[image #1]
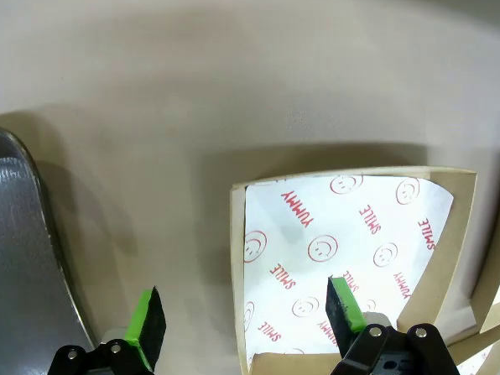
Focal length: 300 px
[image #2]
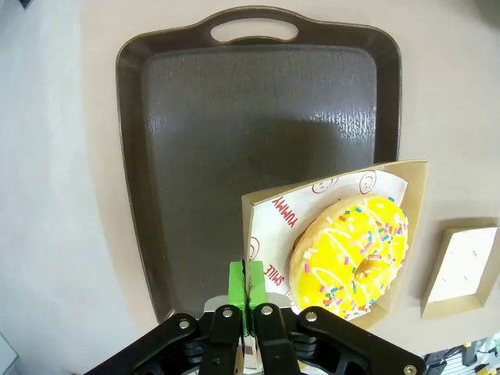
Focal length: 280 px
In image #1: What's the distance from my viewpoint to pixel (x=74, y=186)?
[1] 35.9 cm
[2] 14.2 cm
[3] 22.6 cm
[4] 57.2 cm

2

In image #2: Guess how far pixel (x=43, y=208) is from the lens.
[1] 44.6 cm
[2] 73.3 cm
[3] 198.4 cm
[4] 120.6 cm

1

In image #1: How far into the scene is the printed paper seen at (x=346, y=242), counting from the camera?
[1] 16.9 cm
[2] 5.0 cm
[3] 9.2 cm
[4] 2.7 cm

1

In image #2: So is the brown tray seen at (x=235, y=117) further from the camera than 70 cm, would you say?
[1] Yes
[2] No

2

